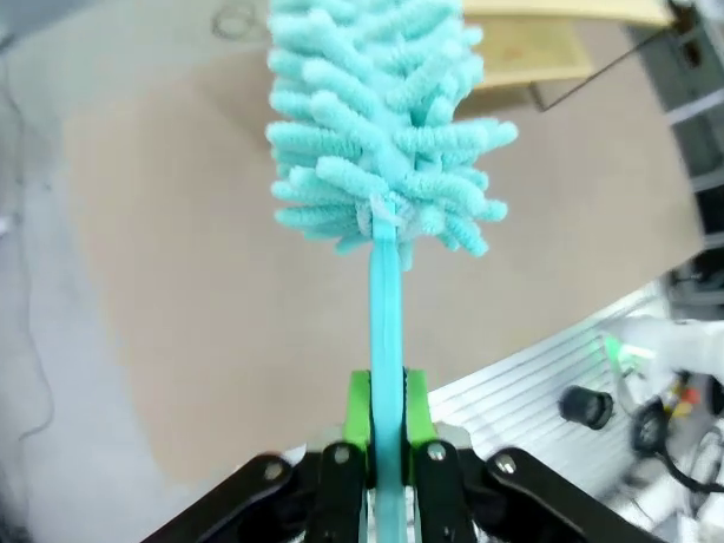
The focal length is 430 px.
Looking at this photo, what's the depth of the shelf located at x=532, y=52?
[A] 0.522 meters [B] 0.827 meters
A
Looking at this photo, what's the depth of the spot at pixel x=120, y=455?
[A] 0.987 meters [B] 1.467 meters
A
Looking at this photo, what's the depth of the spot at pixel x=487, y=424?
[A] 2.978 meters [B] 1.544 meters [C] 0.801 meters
C
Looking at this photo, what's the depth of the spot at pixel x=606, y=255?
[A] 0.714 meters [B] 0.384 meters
A
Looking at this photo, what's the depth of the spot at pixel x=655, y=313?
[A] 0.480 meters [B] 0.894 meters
B
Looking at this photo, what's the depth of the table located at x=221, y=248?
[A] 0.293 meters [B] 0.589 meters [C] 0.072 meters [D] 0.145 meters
B
